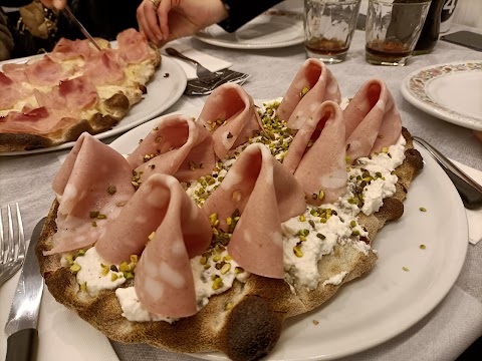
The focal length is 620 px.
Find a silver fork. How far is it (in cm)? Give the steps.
Position in the image: (199, 67)
Edge pixels: (166, 48), (215, 80)
Size in the image = √((215 − 166)² + (80 − 48)²) = 59 px
Physical size ≈ 8.7 cm
Depth = focal length × physical size / size in the image = 620 × 8.7 / 59 = 91.4 cm
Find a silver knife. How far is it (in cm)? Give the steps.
Position in the image: (80, 27)
Edge pixels: (64, 8), (100, 49)
Size in the image = √((100 − 64)² + (49 − 8)²) = 55 px
Physical size ≈ 8.6 cm
Depth = focal length × physical size / size in the image = 620 × 8.6 / 55 = 96.9 cm
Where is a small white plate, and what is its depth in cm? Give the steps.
Position in the image: (259, 32)
Edge pixels: (197, 38), (302, 27)
Size in the image = √((302 − 197)² + (38 − 27)²) = 106 px
Physical size ≈ 18.8 cm
Depth = focal length × physical size / size in the image = 620 × 18.8 / 106 = 110.0 cm
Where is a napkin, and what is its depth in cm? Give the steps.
Position in the image: (199, 58)
Edge pixels: (161, 50), (229, 66)
Size in the image = √((229 − 161)² + (66 − 50)²) = 70 px
Physical size ≈ 11.0 cm
Depth = focal length × physical size / size in the image = 620 × 11.0 / 70 = 97.4 cm
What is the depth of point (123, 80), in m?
0.867
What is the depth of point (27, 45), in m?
1.197
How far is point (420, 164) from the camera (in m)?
0.671
